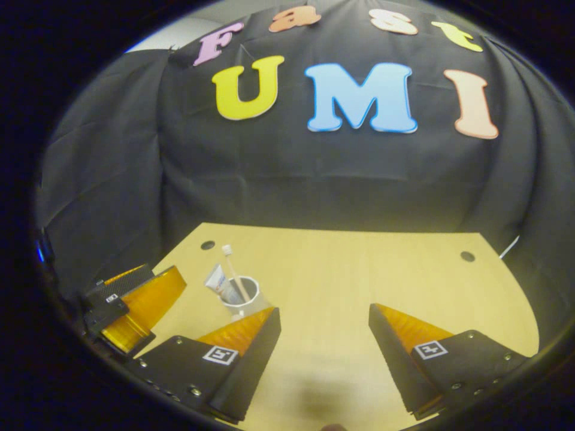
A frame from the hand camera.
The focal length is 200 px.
Taking the spot at pixel [369, 134] as the reference, the spot at pixel [280, 127] is farther away by 9.8 centimetres.
Measured from the camera, the spot at pixel [203, 251] is 62.1 centimetres away.
The depth of the spot at pixel [230, 122] is 64.8 centimetres.
From where the picture was taken, the spot at pixel [199, 118] is about 67.9 centimetres away.
